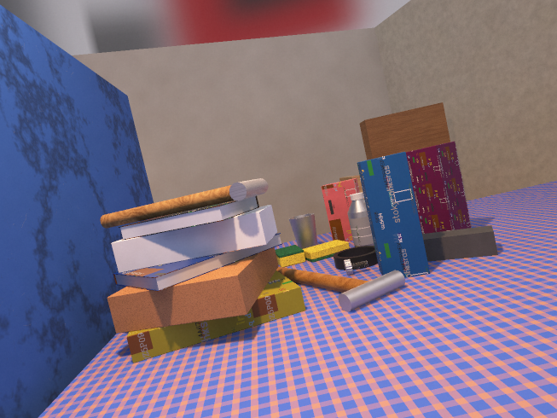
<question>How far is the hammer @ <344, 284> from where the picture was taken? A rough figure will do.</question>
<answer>0.60 m</answer>
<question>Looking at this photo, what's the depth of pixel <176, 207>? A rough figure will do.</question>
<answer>0.62 m</answer>
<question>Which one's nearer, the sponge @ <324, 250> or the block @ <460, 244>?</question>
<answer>The block</answer>
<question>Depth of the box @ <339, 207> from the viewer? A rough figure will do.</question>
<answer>1.03 m</answer>
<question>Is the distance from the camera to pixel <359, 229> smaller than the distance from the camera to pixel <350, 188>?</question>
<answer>Yes</answer>
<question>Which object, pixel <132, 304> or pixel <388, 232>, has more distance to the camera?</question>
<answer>Pixel <388, 232></answer>
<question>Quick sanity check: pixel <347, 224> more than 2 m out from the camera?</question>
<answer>No</answer>
